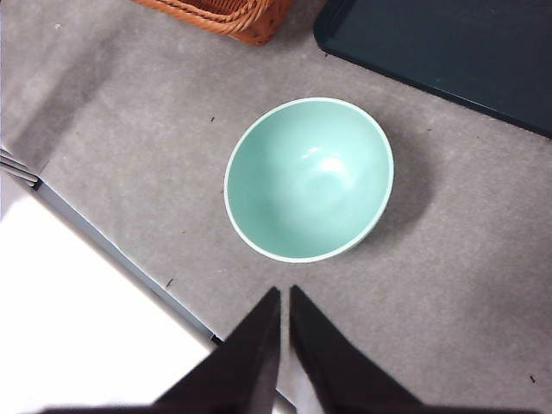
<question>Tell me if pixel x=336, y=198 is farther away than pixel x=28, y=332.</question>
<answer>No</answer>
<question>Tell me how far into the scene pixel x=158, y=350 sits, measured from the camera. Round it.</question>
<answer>13 inches.</answer>
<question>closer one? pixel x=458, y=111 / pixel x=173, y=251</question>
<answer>It looks like pixel x=458, y=111 is nearer.</answer>
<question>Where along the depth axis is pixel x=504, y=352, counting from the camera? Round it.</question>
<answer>Approximately 10 inches.</answer>
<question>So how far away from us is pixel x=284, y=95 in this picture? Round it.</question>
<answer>It's 14 inches away.</answer>
